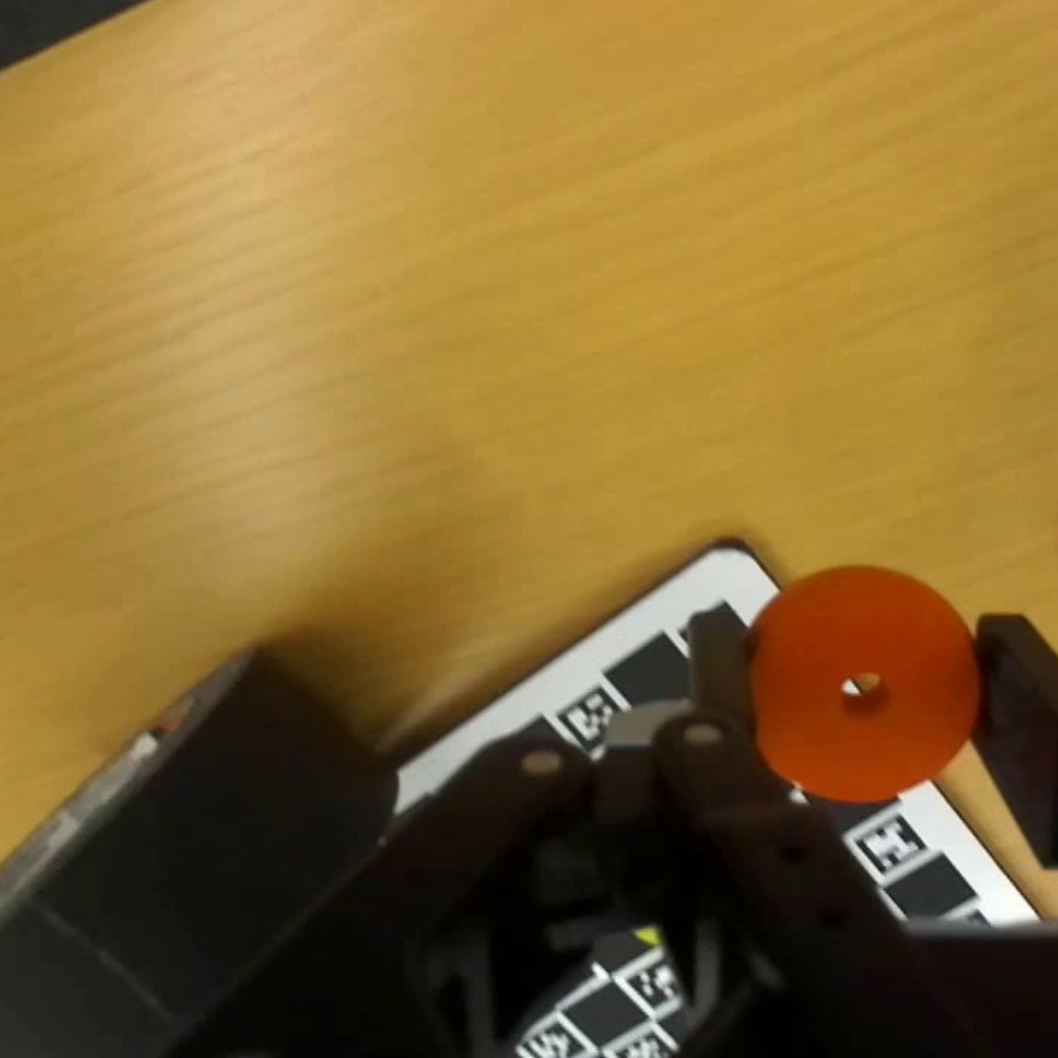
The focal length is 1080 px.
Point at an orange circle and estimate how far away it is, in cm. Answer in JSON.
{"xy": [825, 626], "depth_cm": 16.6}
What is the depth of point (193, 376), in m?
0.264
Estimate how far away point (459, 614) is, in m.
0.285
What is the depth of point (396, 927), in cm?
9.3
